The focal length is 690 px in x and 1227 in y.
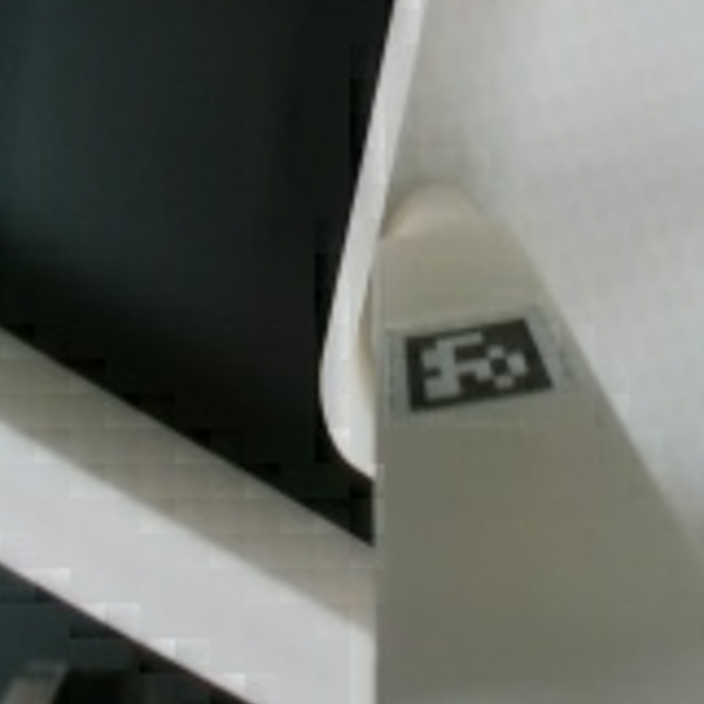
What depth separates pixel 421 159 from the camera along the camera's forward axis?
0.18 metres

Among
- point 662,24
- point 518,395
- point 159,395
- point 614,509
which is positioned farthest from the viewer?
point 159,395

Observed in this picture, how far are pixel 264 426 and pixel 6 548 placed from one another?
0.217ft

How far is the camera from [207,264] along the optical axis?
193 millimetres

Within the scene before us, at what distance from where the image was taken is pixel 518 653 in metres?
0.06

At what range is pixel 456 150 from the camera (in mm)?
184

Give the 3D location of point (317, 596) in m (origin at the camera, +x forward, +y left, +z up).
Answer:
(0.176, 0.009, -0.035)

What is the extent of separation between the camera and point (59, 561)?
7.00 inches

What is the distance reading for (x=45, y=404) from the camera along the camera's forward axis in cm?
18.6

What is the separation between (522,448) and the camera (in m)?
0.08

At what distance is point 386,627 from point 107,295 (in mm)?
151

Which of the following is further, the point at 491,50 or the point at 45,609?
the point at 45,609

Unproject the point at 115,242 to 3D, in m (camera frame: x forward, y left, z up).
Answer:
(0.193, 0.064, 0.017)

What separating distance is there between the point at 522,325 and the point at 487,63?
8.1 centimetres

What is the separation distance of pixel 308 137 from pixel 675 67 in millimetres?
98

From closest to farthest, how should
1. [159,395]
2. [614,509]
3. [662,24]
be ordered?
[614,509]
[662,24]
[159,395]

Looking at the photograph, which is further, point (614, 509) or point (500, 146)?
point (500, 146)

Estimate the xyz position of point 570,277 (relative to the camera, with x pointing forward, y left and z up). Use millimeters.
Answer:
(188, -60, 12)

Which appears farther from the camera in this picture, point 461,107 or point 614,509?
point 461,107

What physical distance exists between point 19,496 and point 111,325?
35mm

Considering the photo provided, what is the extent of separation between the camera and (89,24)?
0.607 feet

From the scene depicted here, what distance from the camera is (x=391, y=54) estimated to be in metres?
0.16
